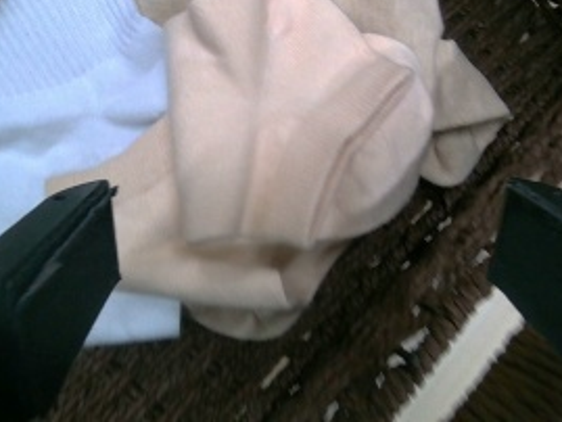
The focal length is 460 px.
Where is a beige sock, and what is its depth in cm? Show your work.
Pixel: (272, 170)
Endpoints: (154, 291), (352, 24)
Size in the image = √((352 − 154)² + (291 − 24)²) = 332 px
Real size ≈ 12.1 cm
Distance = focal length × real size / size in the image = 460 × 12.1 / 332 = 16.8 cm
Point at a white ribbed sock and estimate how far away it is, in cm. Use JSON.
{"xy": [65, 78], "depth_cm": 16.6}
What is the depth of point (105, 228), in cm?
8.8
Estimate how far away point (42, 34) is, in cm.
16.2
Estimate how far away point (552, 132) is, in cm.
18.4
